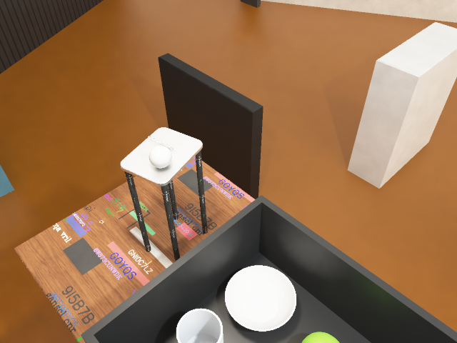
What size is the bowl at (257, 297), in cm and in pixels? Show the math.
Real span ≈ 13.8 cm
Endpoints: (225, 297), (295, 297)
Span in pixels = 295 − 225 = 70 px
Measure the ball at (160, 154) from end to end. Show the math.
Real span ≈ 3.8 cm
Endpoints: (160, 145), (160, 167)
Span in pixels = 167 − 145 = 22 px
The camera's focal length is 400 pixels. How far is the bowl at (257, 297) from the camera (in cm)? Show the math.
Depth = focal length × real span / span in pixels = 400 × 13.8 / 70 = 78.9 cm
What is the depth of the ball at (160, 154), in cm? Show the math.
Depth = focal length × real span / span in pixels = 400 × 3.8 / 22 = 69.1 cm
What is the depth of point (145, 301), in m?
0.66
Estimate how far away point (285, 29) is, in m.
3.25
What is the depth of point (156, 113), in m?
2.46
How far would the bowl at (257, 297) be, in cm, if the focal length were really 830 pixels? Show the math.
Depth = focal length × real span / span in pixels = 830 × 13.8 / 70 = 163.6 cm
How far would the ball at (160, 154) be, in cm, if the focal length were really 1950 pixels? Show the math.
Depth = focal length × real span / span in pixels = 1950 × 3.8 / 22 = 336.8 cm
